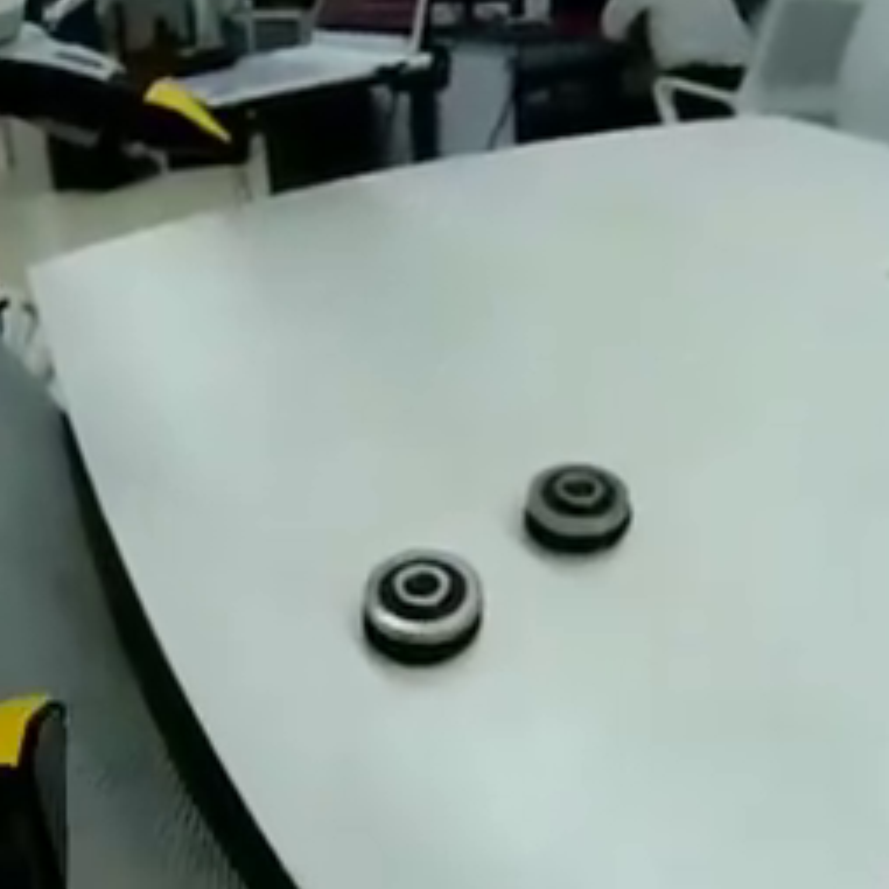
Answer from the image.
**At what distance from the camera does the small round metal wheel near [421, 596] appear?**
The small round metal wheel near [421, 596] has a depth from the camera of 242mm.

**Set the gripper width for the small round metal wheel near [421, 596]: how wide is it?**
Edge to edge, the small round metal wheel near [421, 596] spans 39mm.

